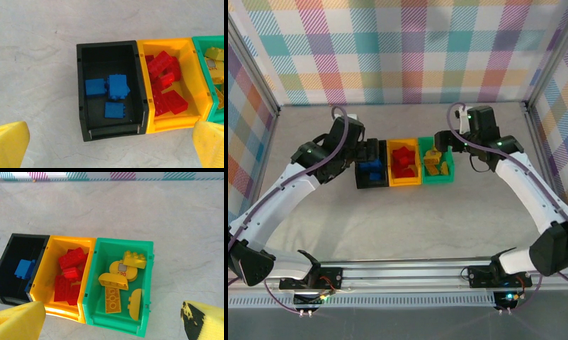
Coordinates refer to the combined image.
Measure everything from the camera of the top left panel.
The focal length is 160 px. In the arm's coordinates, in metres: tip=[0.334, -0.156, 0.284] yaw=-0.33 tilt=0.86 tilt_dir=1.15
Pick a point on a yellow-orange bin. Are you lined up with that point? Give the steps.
Yellow-orange bin: at (199, 89)
Where the gripper would land if it went straight down: (97, 134)
Offset right in the picture ≈ 0.198 m
Offset up in the picture ≈ 0.080 m
Picture right, in the arm's axes = (cos(yaw), sin(yaw)) = (cos(-0.33), sin(-0.33)) = (0.946, -0.324)
Picture up, in the arm's axes = (-sin(yaw), cos(yaw)) = (0.324, 0.946)
Move = offset right · picture right + offset up · picture up = 0.198 · (0.946, -0.324) + 0.080 · (0.324, 0.946) = (0.213, 0.012) m
Goal = tip + move = (0.334, -0.156) + (0.213, 0.012) = (0.547, -0.144) m
Length of the move = √(0.213² + 0.012²) = 0.213 m
Lined up (within 0.02 m)? 0.213 ≥ 0.02, so no
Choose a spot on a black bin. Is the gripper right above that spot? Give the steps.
Black bin: at (79, 93)
Where the gripper would land if it went straight down: (97, 134)
Offset right in the picture ≈ -0.032 m
Offset up in the picture ≈ 0.067 m
Picture right, in the arm's axes = (cos(yaw), sin(yaw)) = (cos(-0.33), sin(-0.33)) = (0.946, -0.324)
Picture up, in the arm's axes = (-sin(yaw), cos(yaw)) = (0.324, 0.946)
Move = offset right · picture right + offset up · picture up = -0.032 · (0.946, -0.324) + 0.067 · (0.324, 0.946) = (-0.009, 0.074) m
Goal = tip + move = (0.334, -0.156) + (-0.009, 0.074) = (0.325, -0.082) m
Length of the move = √((-0.009)² + 0.074²) = 0.075 m
Lined up (within 0.02 m)? 0.075 ≥ 0.02, so no
